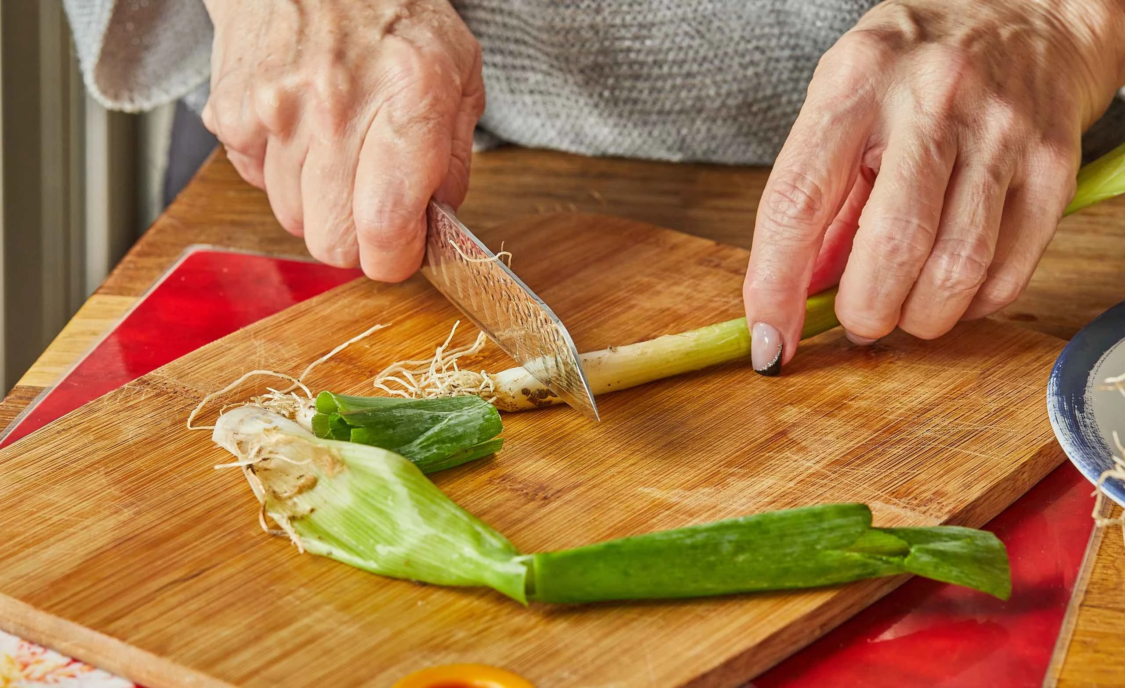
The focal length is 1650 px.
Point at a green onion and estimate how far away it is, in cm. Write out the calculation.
Location: (640, 566)
Endpoints: (230, 465), (1006, 582)
Size in the image = √((1006 − 230)² + (582 − 465)²) = 785 px
Physical size ≈ 20.7 cm
Distance from the camera = focal length × physical size ÷ size in the image = 1650 × 20.7 ÷ 785 = 43.5 cm
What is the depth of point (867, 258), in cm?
51.8
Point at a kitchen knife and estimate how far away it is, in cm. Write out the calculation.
Location: (503, 307)
Endpoints: (426, 208), (597, 417)
Size in the image = √((597 − 426)² + (417 − 208)²) = 270 px
Physical size ≈ 8.8 cm
Distance from the camera = focal length × physical size ÷ size in the image = 1650 × 8.8 ÷ 270 = 53.8 cm
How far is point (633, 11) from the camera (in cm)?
70.5
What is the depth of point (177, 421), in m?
0.511
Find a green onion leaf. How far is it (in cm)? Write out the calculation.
Location: (766, 558)
Endpoints: (533, 571), (1003, 548)
Size in the image = √((1003 − 533)² + (571 − 548)²) = 471 px
Physical size ≈ 12.3 cm
Distance from the camera = focal length × physical size ÷ size in the image = 1650 × 12.3 ÷ 471 = 43.1 cm
